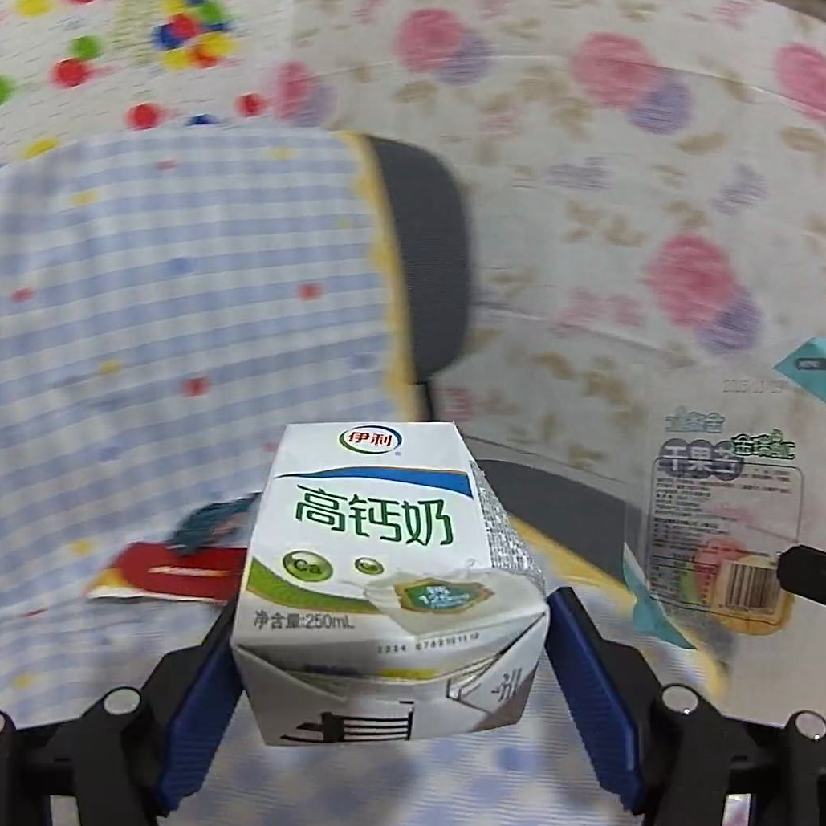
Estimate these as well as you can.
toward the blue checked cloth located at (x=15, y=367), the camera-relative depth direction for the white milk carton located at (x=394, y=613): farther
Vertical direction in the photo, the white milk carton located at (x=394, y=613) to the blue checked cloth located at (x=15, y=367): up.
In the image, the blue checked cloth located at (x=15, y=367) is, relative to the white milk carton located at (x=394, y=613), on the left.
